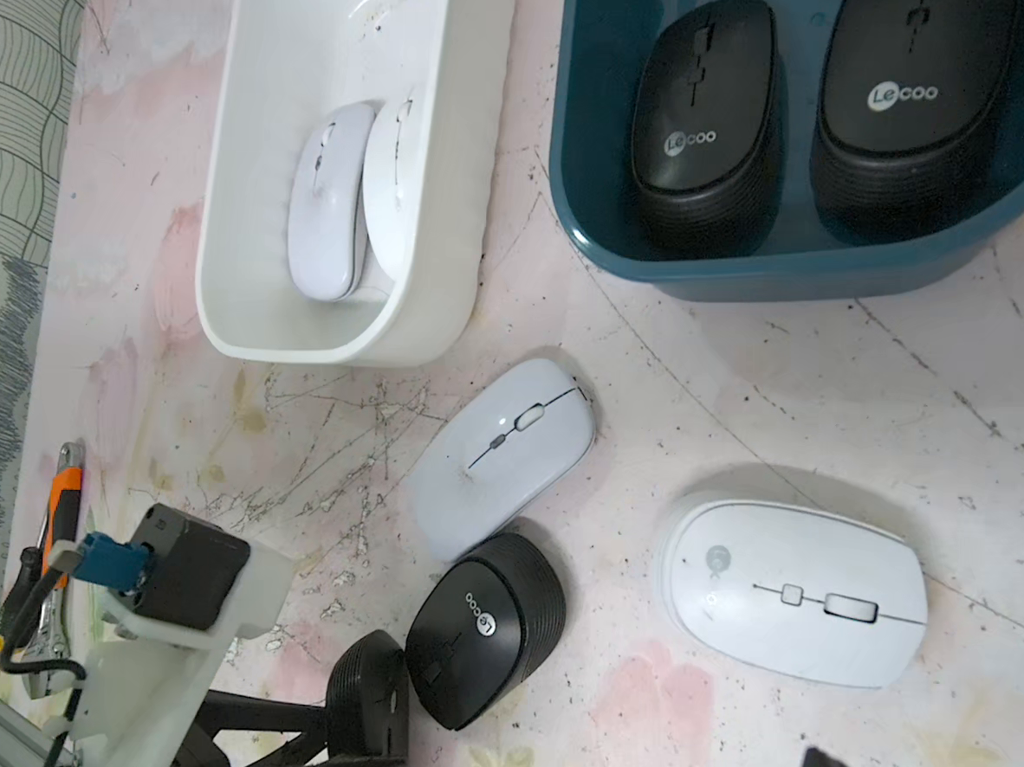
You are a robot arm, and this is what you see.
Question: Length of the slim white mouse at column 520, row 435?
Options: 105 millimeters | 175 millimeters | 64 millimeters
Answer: 105 millimeters

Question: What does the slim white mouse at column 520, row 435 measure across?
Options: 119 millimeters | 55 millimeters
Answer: 55 millimeters

